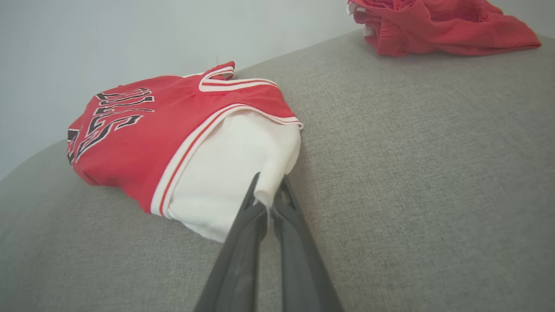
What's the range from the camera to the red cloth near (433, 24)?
~0.193 m.

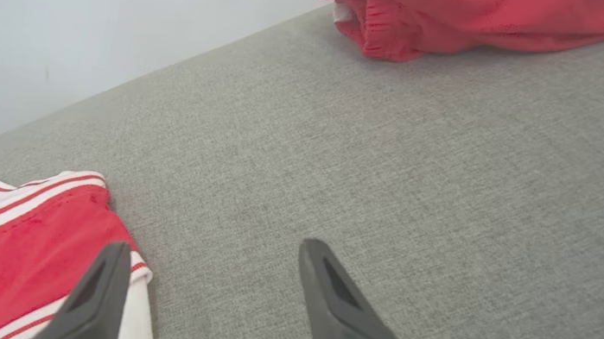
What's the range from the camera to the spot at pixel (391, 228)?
~0.173 m.

